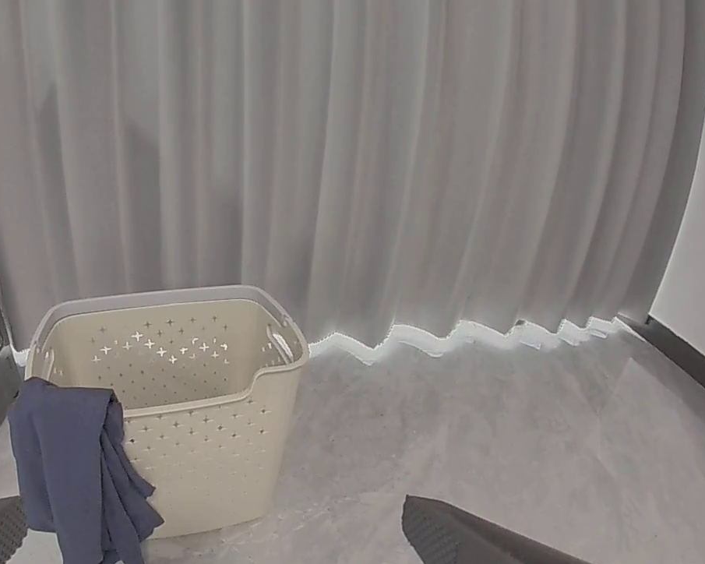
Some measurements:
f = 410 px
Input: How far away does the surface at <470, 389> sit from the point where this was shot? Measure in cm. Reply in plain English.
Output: 113.4 centimetres or so.
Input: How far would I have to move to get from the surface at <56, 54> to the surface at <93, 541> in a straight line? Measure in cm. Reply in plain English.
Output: ~92.2 centimetres
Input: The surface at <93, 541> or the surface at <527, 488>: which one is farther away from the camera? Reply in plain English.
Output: That would be the surface at <527, 488>.
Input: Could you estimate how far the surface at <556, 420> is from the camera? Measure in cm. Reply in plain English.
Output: 106.6 centimetres.
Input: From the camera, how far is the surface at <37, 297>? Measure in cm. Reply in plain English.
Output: 84.7 centimetres or so.
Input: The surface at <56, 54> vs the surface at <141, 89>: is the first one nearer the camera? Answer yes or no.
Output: Yes
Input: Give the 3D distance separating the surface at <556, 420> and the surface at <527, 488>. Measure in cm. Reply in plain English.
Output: I get 29.2 centimetres.
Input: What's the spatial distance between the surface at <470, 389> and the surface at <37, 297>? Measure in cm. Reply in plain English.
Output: Around 121.3 centimetres.
